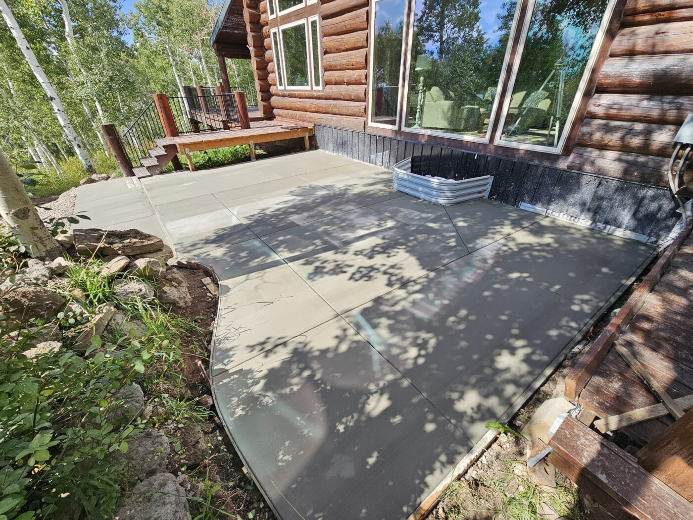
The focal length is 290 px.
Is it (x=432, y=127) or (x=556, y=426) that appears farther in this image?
(x=432, y=127)

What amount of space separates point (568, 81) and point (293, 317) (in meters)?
4.72

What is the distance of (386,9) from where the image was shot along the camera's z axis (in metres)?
5.67

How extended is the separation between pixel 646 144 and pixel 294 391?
188 inches

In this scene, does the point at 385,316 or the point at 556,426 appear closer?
the point at 556,426

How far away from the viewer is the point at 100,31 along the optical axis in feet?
51.6

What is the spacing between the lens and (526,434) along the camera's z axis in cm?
174

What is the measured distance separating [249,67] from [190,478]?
40073 mm

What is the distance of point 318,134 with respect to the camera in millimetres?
8789

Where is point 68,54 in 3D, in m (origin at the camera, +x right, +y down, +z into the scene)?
(-14.19, -10.45, 14.70)

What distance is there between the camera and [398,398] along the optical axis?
2012 mm

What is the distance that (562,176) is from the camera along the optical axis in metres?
4.18

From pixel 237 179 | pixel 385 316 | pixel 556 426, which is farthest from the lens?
pixel 237 179

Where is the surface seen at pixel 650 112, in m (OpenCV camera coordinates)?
(3.51, -1.71, 3.34)

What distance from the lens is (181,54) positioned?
27328 millimetres

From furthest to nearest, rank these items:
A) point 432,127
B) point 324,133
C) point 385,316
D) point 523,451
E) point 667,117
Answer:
1. point 324,133
2. point 432,127
3. point 667,117
4. point 385,316
5. point 523,451

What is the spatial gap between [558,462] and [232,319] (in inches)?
101

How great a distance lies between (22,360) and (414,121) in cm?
643

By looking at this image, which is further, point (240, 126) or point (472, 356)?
point (240, 126)

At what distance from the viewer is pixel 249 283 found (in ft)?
10.7

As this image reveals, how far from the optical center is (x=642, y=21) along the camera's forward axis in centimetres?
325

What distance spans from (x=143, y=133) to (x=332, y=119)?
618cm

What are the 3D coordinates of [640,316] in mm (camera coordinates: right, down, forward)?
(1981, 381, 1942)
